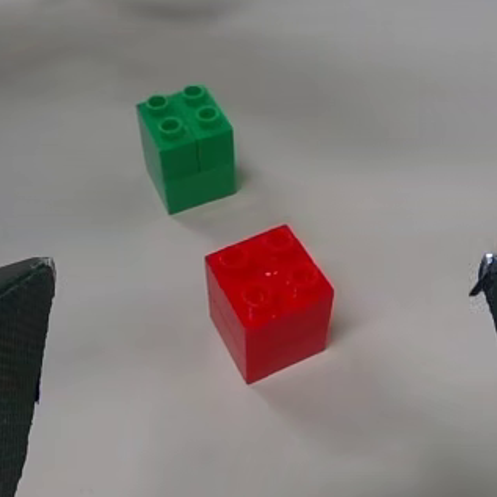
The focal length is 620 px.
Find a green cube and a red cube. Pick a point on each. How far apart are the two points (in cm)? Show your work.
Green cube: pixel (184, 148), depth ≈ 23.6 cm
Red cube: pixel (268, 301), depth ≈ 18.3 cm
Difference in the image plane ≈ 5.8 cm
Depth difference = 23.6 - 18.3 = 5.3 cm
Straight-line distance = √(difference in the image plane² + depth difference²) = √(5.8² + 5.3²) = 7.9 cm
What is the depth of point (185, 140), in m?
0.236
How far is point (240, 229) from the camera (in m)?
0.248
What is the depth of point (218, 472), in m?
0.184
